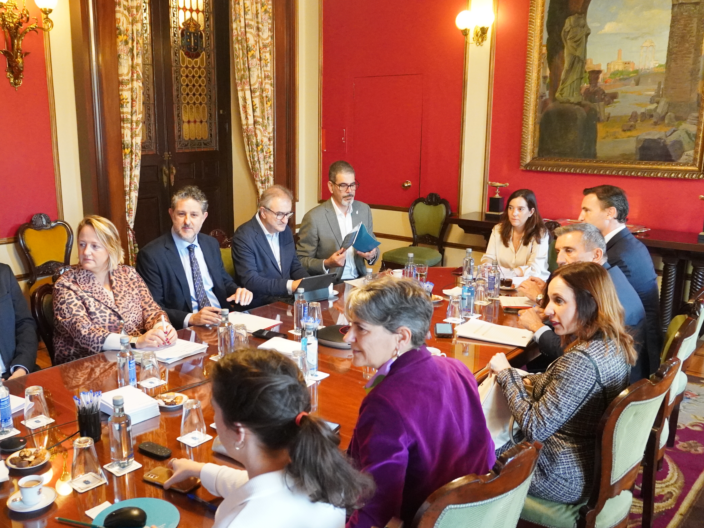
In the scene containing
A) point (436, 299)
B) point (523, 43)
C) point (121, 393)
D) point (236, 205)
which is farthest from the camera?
point (236, 205)

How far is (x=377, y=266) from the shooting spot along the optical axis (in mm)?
4642

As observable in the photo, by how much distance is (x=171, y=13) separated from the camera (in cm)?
621

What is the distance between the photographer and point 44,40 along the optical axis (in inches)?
195

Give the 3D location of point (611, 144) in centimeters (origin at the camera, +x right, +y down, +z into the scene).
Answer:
(215, -99, 574)

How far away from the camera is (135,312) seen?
10.3ft

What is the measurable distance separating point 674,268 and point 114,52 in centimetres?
470

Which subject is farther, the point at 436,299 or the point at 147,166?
the point at 147,166

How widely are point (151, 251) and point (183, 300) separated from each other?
322 millimetres

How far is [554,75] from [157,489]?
5296 millimetres

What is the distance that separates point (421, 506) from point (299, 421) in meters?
0.34

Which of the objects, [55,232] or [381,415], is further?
[55,232]

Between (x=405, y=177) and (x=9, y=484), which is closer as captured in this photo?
(x=9, y=484)

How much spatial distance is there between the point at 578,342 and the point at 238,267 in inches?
90.8

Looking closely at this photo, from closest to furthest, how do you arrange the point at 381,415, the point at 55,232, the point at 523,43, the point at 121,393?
the point at 381,415, the point at 121,393, the point at 55,232, the point at 523,43

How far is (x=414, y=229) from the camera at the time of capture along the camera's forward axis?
6704mm

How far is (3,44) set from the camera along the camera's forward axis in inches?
186

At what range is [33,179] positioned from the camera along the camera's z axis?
505cm

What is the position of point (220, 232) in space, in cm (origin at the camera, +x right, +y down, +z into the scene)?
(-93, -22, 461)

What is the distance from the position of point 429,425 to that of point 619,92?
480cm

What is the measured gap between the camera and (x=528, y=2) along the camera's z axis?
6005 millimetres

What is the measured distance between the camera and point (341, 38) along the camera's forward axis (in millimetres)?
7127

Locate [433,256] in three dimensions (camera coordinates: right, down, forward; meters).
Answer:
(0.78, -0.07, 6.43)
